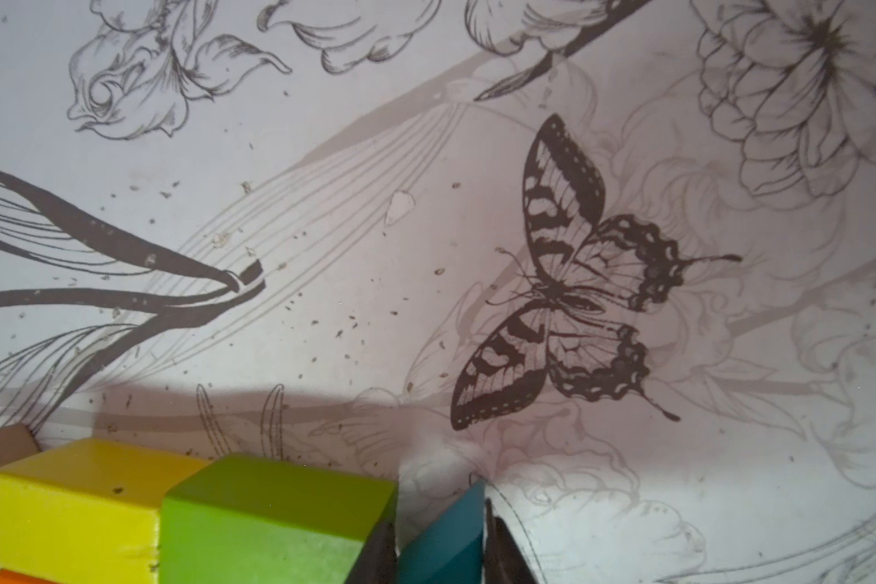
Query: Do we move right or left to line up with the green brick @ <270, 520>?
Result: Left.
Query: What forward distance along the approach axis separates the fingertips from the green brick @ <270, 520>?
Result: Around 6 millimetres.
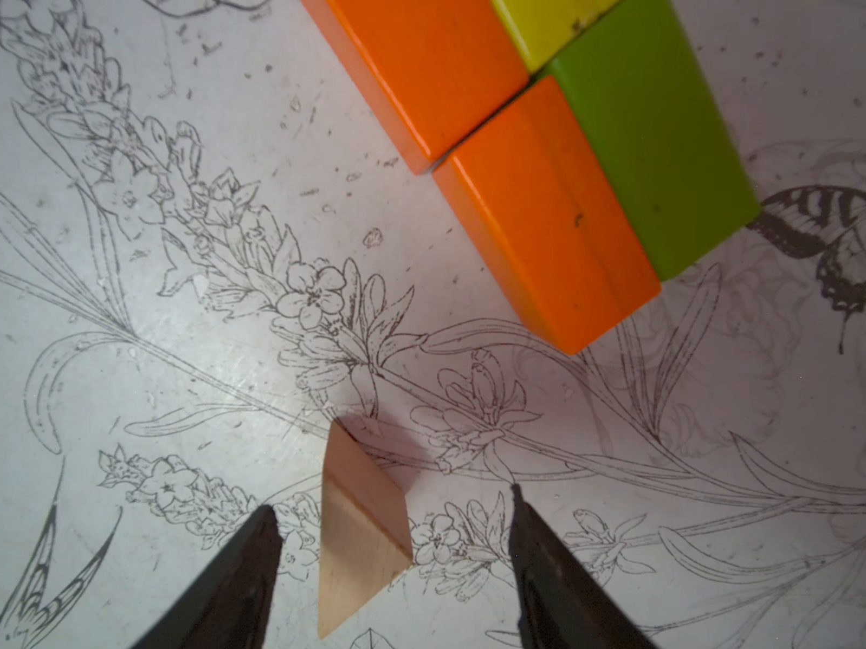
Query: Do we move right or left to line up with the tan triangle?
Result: Left.
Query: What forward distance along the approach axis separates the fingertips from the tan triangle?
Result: Around 7 millimetres.
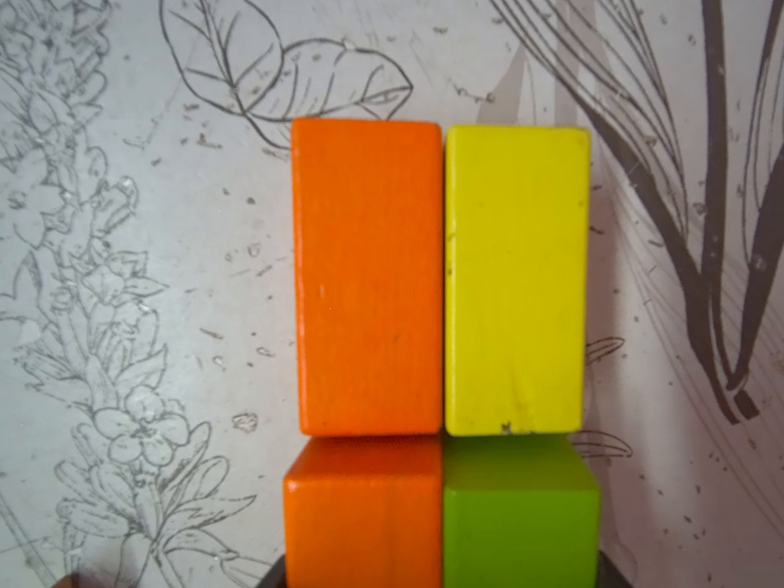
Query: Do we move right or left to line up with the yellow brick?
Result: Right.
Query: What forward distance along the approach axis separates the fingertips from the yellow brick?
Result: Around 21 millimetres.
